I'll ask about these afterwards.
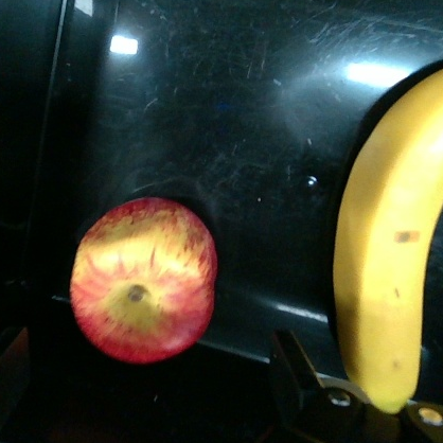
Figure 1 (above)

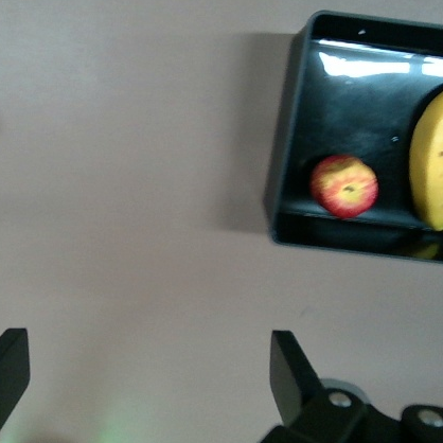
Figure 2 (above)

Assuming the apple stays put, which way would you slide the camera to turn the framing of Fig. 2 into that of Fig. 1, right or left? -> right
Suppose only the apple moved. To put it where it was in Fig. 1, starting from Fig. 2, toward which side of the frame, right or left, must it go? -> left
